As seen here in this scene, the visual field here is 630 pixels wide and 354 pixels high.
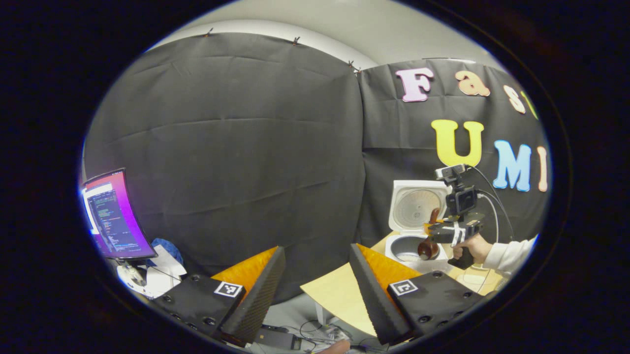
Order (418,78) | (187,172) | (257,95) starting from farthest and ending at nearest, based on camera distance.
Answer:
1. (418,78)
2. (257,95)
3. (187,172)

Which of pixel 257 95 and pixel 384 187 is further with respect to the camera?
pixel 384 187

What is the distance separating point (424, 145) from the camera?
0.82m

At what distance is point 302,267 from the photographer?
3.024 ft

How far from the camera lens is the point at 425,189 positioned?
503 mm

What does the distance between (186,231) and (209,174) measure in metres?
0.32

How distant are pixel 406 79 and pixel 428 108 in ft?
1.13

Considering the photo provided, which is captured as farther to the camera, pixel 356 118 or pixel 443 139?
pixel 356 118

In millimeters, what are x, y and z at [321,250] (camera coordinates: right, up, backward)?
(44, -571, -1001)

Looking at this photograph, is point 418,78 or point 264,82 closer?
point 264,82

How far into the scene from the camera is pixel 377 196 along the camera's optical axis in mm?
1144

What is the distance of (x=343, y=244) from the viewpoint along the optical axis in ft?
3.69

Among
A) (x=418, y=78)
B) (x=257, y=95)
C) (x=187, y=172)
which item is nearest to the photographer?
(x=187, y=172)

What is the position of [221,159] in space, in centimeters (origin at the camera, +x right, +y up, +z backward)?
(-39.9, 9.7, -58.3)

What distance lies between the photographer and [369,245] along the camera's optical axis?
1201 millimetres

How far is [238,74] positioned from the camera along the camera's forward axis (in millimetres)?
552

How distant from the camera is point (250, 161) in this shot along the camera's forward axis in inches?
26.33

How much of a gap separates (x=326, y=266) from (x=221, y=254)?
800 mm

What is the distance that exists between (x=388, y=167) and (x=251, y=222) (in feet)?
3.17

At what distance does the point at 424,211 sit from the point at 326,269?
91.5 centimetres

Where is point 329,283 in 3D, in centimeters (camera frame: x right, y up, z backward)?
(5.9, -48.0, -50.2)

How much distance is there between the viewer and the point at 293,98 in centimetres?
77.2

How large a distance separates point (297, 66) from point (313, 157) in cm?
70.9
